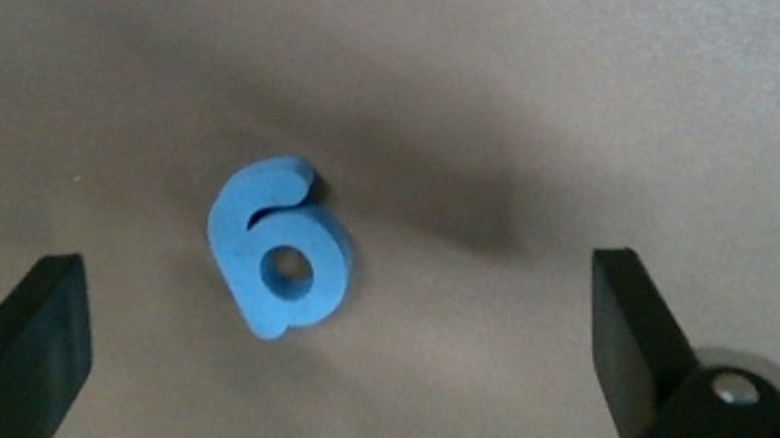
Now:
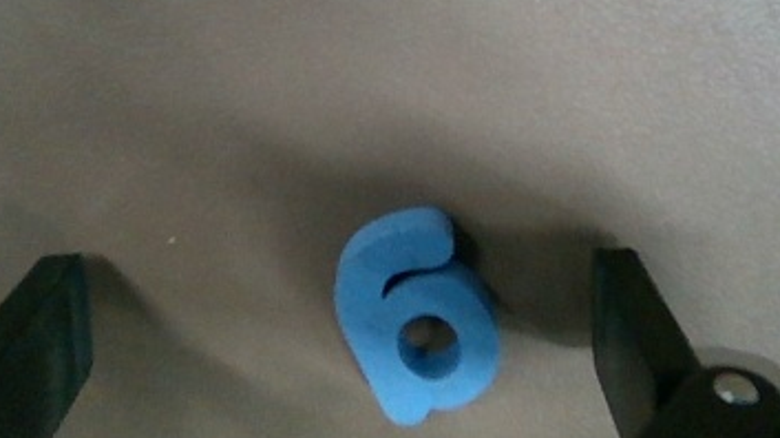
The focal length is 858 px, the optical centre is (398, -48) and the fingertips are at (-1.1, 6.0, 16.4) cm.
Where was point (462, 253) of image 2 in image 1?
[315, 194]
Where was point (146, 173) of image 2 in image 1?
[55, 121]
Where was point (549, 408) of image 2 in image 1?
[394, 328]
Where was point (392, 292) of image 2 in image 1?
[256, 225]
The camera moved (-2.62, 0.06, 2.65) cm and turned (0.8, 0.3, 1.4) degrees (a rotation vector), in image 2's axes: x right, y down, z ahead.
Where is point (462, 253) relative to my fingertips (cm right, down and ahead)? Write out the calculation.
In image 1: (315, 194)
Lens distortion: small
With the camera's turn undone = (315, 194) rotated by (-0.8, -0.3, -1.4) degrees = (316, 209)
Disparity in x = 316 - 462 = -146 px
Pixels from centre = 316 - 398 = -82 px
Depth = (focal length * move right - pixels from centre * move ahead) / disparity = (858 * (-2.62) - (-82) * 2.65) / (-146) = (-2247.96 - (-217.3)) / (-146) = -2030.66 / (-146) = 13.9 cm
Right of the camera = (x - centre x) * depth / focal length = (462 - 398) * 13.9 / 858 = 1.0 cm
Down from the camera = (y - centre y) * depth / focal length = (253 - (-48)) * 13.9 / 858 = 4.9 cm
From the fingertips = (right, down, depth) - fingertips = (1.0, 4.9, 13.9) - (-1.1, 6.0, 16.4) = (2.1, -1.1, -2.5) cm
Between the fingers? maybe
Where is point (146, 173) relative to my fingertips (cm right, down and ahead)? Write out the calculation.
In image 1: (55, 121)
Lens distortion: small
With the camera's turn undone = (55, 121) rotated by (-0.8, -0.3, -1.4) degrees = (53, 142)
Disparity in x = 53 - 146 = -93 px
Pixels from centre = 53 - 398 = -345 px
Depth = (focal length * move right - pixels from centre * move ahead) / disparity = (858 * (-2.62) - (-345) * 2.65) / (-93) = (-2247.96 - (-914.25)) / (-93) = -1333.71 / (-93) = 14.3 cm
Right of the camera = (x - centre x) * depth / focal length = (146 - 398) * 14.3 / 858 = -4.2 cm
Down from the camera = (y - centre y) * depth / focal length = (173 - (-48)) * 14.3 / 858 = 3.7 cm
From the fingertips = (right, down, depth) - fingertips = (-4.2, 3.7, 14.3) - (-1.1, 6.0, 16.4) = (-3.1, -2.3, -2.1) cm
Between the fingers? no
